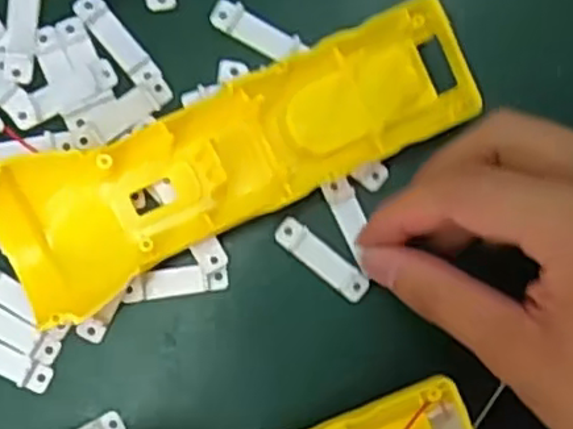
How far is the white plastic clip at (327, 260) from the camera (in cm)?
26.9
